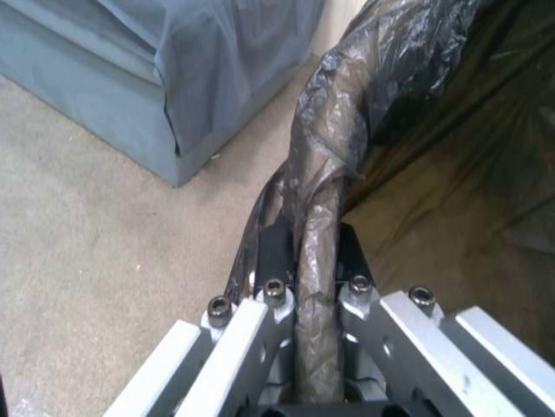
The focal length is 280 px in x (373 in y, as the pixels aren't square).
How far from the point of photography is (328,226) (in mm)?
106

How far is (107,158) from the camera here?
612 mm

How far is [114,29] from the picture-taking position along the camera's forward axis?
1.337ft

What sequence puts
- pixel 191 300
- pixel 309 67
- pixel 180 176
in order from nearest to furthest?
pixel 191 300
pixel 180 176
pixel 309 67

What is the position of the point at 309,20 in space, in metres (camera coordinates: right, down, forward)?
(0.091, -0.405, 0.800)

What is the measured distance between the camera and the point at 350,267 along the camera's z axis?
11.0cm

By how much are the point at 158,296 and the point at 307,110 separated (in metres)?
0.426

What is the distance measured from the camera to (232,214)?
0.593 metres

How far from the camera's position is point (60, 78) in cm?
58.7

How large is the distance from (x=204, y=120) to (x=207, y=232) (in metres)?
0.167

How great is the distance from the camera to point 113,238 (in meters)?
0.508

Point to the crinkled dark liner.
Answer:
(324,191)

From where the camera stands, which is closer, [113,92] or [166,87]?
[166,87]

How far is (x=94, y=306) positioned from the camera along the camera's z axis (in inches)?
17.19

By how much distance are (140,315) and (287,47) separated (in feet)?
1.852

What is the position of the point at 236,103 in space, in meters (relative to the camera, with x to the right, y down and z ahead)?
(-0.074, -0.144, 0.510)

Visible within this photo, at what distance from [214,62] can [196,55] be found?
3.7 centimetres

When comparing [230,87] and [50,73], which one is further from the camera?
[50,73]
